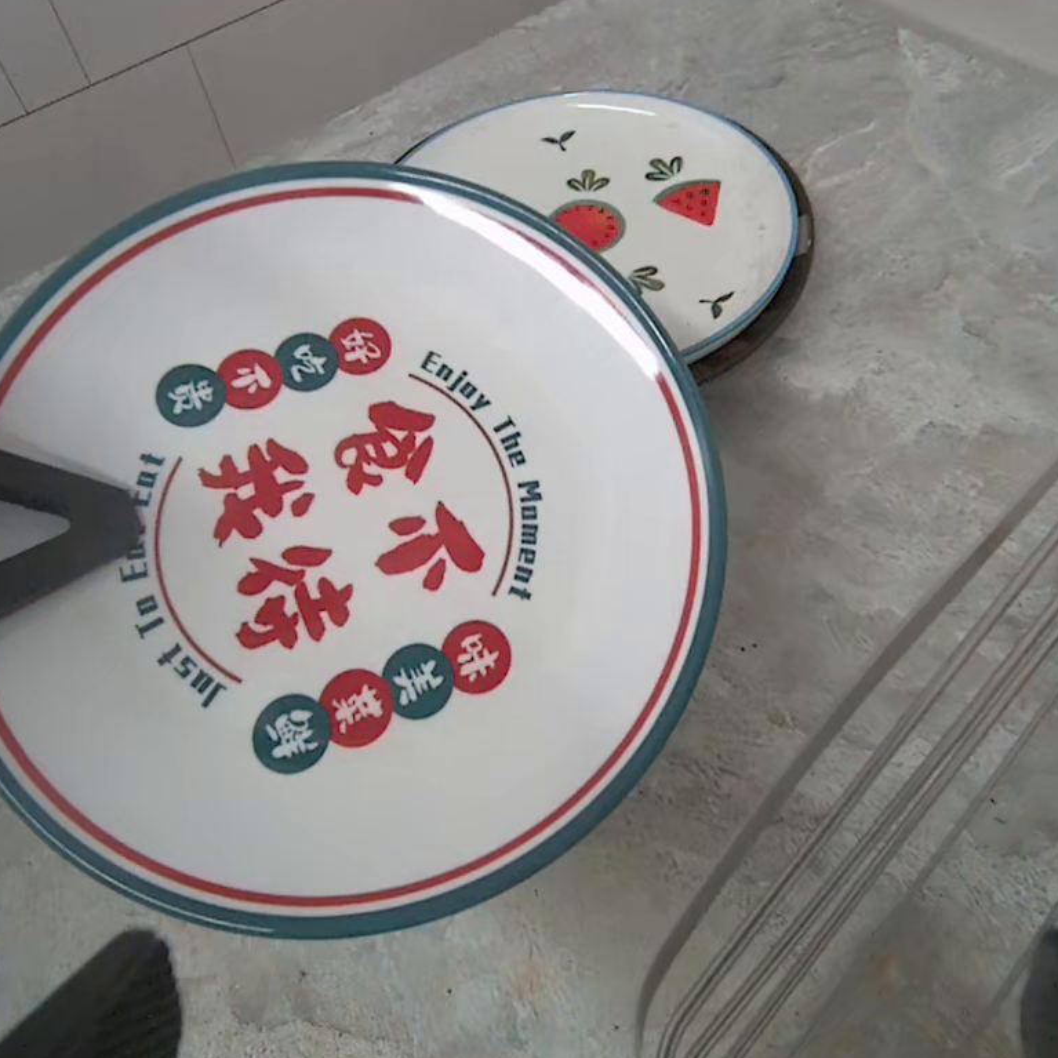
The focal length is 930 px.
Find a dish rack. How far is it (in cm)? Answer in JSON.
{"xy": [1040, 774], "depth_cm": 30.2}
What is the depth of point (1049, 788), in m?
0.30
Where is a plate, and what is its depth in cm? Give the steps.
Location: (323, 716)
Edge pixels: (321, 935), (350, 164)
Size in the image = √((350 - 321)² + (935 - 164)²) = 772 px
True size ≈ 19.8 cm
Distance from the camera = focal length · true size / size in the image = 930 · 19.8 / 772 = 23.9 cm
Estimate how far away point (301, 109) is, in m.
0.63
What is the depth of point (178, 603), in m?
0.24
